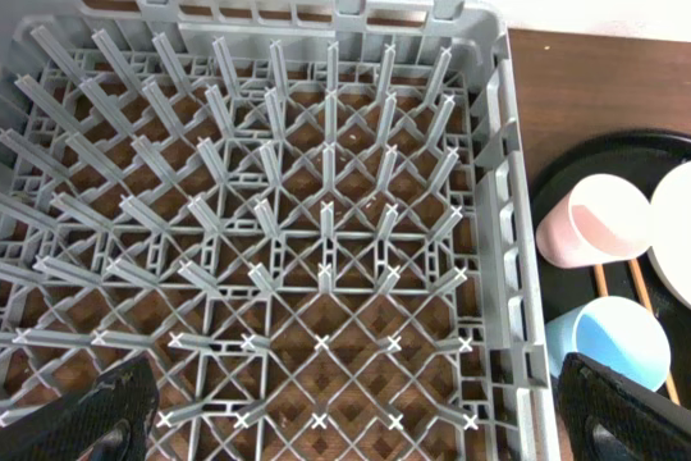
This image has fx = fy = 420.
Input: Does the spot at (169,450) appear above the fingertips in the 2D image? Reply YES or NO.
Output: NO
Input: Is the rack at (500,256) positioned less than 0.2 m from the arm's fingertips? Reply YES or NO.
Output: NO
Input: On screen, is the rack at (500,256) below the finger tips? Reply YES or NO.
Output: NO
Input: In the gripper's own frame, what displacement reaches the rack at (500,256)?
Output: right: 0.124 m; down: 0.109 m; forward: 0.249 m
